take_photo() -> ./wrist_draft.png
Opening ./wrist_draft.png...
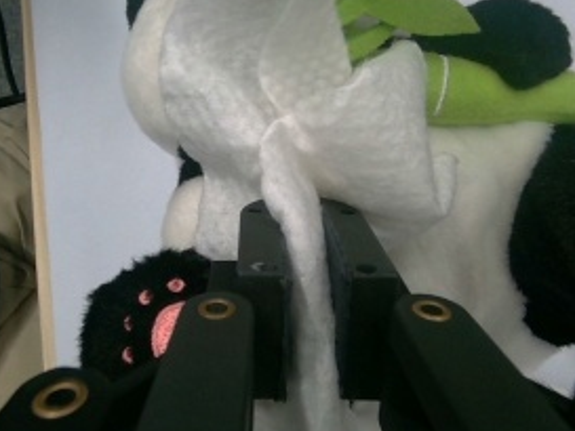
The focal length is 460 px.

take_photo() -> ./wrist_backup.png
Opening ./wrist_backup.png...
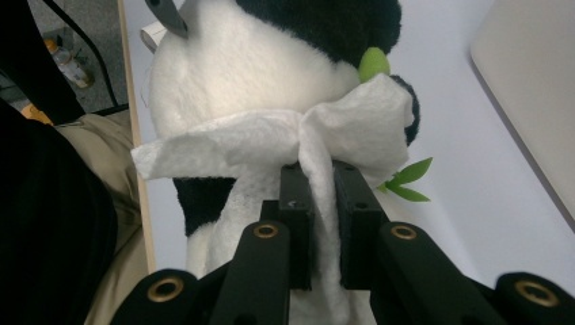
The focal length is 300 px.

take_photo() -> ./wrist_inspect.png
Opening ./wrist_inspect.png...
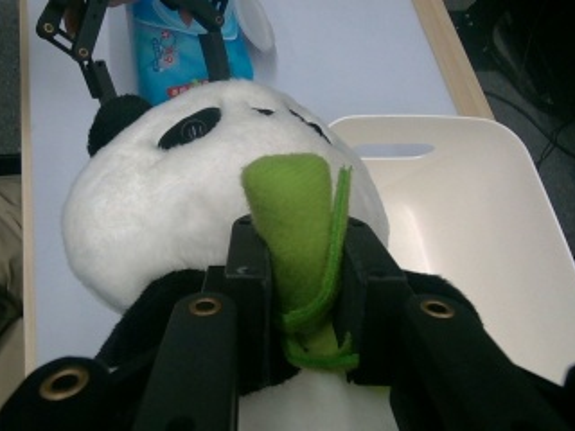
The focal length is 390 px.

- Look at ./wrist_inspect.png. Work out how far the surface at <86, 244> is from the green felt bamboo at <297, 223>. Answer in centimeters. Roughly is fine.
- Around 7 centimetres, point to point.
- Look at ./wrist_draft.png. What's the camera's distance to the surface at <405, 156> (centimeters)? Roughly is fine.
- Its depth is about 9 centimetres.
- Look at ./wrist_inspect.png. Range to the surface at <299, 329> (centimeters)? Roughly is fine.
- 9 centimetres or so.
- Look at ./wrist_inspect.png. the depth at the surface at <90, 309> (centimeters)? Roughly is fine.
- I'd say 33 centimetres.
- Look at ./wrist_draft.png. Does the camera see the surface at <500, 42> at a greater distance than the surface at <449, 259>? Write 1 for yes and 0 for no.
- 1
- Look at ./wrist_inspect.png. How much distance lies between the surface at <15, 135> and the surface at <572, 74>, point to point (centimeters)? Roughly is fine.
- Close to 188 centimetres.
